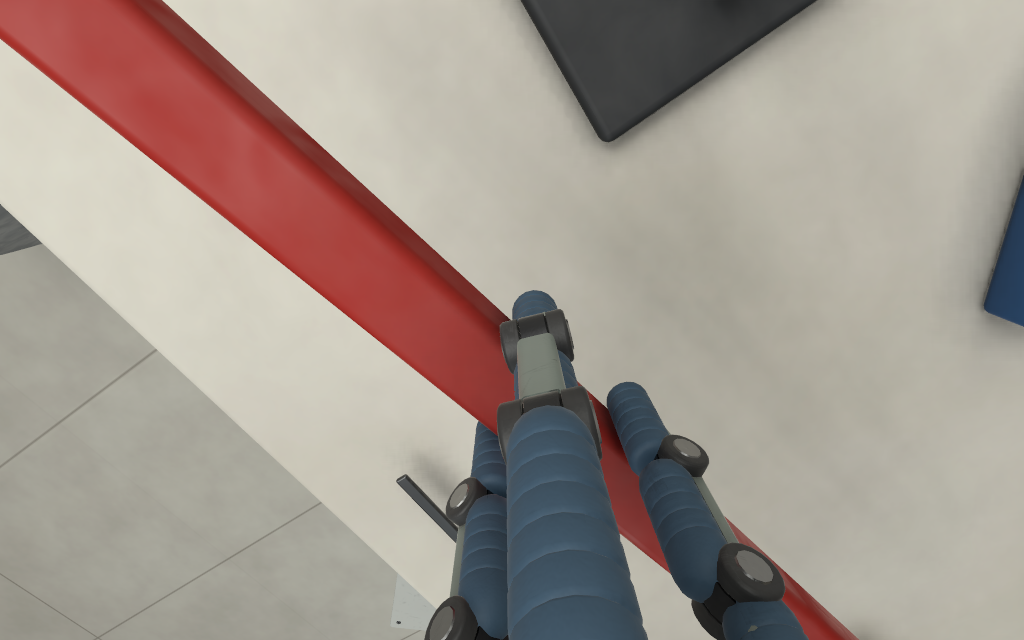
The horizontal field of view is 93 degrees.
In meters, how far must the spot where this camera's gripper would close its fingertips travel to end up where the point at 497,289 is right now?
0.166

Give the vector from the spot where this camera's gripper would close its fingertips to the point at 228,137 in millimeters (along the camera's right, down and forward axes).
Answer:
(-88, -75, -48)

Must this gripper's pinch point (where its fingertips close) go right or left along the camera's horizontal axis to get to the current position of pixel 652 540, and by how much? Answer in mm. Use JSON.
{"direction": "right", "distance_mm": 39}

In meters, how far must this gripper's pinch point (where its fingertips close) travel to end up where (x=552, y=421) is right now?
0.092

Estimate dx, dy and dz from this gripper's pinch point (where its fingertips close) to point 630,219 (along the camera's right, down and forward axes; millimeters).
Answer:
(61, -93, 141)

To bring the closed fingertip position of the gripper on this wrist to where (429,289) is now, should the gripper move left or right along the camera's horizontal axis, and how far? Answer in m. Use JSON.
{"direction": "left", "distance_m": 0.040}

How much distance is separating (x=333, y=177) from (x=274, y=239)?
0.024 metres

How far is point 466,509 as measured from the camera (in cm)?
15.0

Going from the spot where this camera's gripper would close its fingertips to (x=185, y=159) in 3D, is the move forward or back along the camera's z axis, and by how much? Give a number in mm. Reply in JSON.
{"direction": "back", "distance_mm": 46}

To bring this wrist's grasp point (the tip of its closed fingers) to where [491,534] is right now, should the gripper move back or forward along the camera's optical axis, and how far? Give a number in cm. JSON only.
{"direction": "back", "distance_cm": 3.7}

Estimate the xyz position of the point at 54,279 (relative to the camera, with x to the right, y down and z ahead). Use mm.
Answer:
(-1081, -96, 1155)

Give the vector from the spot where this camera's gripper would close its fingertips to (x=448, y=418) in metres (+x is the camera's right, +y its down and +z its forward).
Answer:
(-0.063, 0.046, 0.194)

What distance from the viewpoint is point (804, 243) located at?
32.3 centimetres

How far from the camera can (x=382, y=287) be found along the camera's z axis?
143 mm

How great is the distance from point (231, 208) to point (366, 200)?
35 millimetres

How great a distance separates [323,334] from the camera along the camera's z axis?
33.9 cm

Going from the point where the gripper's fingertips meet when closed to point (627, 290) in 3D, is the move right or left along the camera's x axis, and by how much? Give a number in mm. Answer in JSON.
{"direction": "right", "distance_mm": 63}

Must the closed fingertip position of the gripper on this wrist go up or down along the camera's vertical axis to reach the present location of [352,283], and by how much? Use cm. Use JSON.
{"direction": "up", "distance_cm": 3.9}

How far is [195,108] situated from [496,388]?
11.2 centimetres

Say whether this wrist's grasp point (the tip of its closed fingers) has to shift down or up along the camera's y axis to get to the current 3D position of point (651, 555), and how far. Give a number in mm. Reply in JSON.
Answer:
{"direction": "down", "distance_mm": 66}
